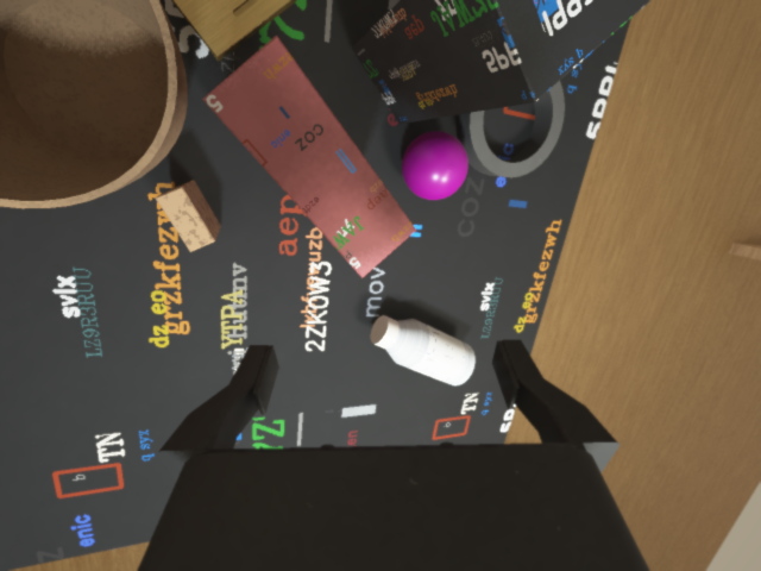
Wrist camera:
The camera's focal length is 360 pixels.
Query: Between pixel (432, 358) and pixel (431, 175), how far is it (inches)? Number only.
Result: 7.0
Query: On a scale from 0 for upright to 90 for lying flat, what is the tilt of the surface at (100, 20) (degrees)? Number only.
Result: 90
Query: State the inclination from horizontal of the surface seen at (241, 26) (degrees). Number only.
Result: 1
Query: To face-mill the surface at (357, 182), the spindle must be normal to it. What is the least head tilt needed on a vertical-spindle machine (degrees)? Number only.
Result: 0
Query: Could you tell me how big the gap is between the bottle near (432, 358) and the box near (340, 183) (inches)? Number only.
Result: 4.3
